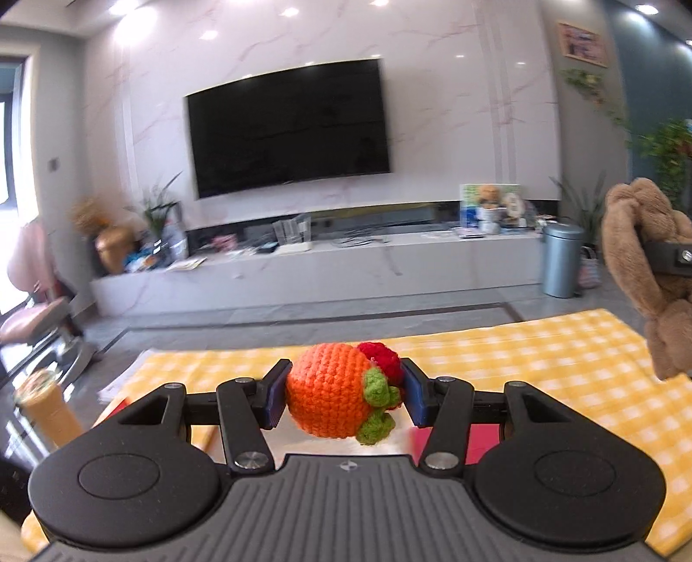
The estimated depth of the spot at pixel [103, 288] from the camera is 6.0 feet.
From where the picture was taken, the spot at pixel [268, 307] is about 5.9 feet away.
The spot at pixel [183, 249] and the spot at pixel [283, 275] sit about 2.4 feet from each other.
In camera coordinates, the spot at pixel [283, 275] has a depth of 5.7 feet.
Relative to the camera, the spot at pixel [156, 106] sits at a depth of 5.3 feet.
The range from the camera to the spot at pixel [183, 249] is 6.2 feet.
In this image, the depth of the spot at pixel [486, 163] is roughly 5.6 feet.
